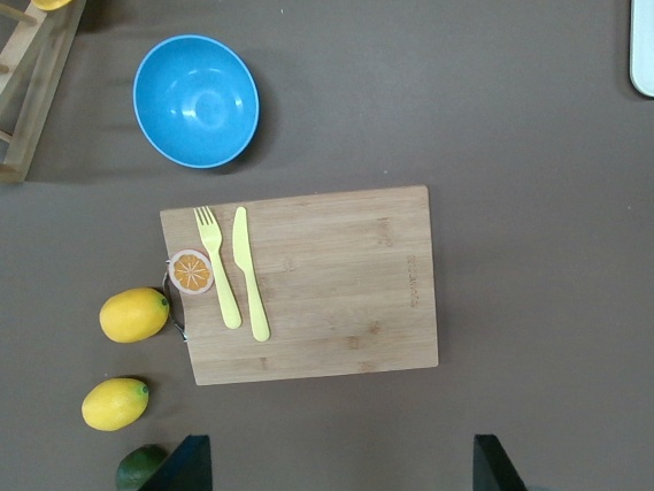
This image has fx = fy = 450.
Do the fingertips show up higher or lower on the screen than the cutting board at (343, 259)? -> lower
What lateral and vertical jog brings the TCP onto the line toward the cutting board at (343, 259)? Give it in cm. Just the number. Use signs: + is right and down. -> -2.6, -4.9
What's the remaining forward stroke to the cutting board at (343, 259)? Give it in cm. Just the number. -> 39.8
